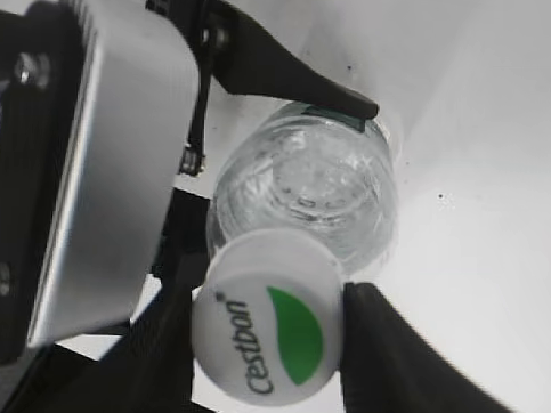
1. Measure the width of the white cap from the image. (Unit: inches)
1.2
